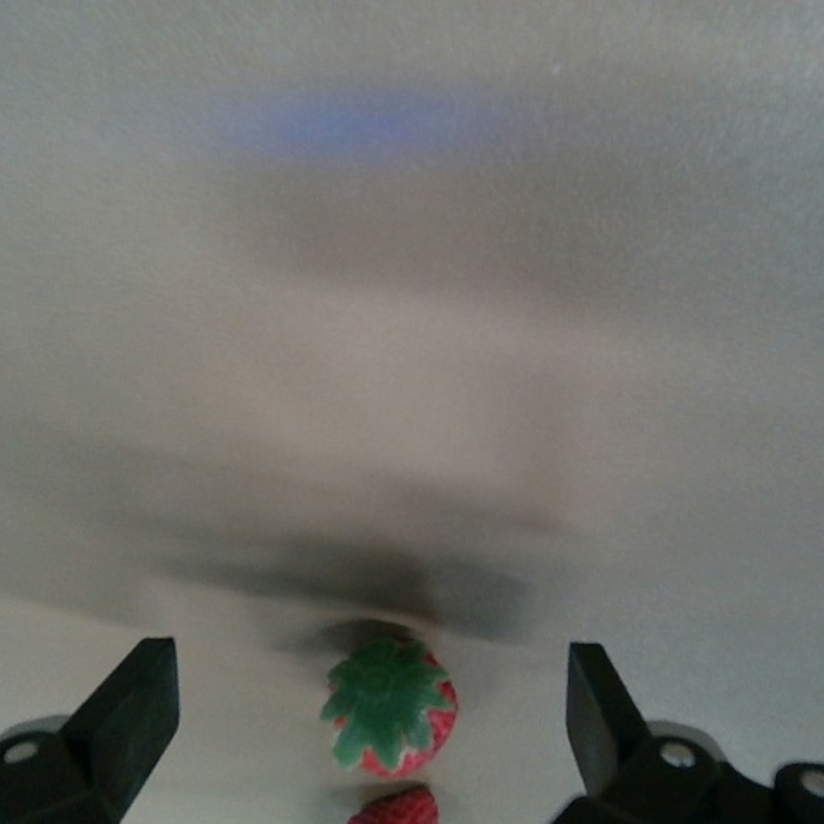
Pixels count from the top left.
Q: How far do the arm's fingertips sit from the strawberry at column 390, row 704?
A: I estimate 1.4 centimetres.
